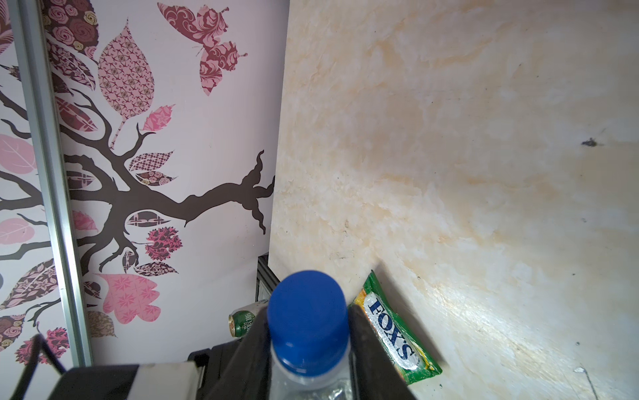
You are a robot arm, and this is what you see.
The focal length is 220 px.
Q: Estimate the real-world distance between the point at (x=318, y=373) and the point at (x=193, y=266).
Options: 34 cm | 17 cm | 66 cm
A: 66 cm
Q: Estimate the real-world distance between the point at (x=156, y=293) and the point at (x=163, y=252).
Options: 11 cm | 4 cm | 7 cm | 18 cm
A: 11 cm
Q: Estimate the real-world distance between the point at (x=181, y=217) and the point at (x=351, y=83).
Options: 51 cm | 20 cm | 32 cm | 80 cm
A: 51 cm
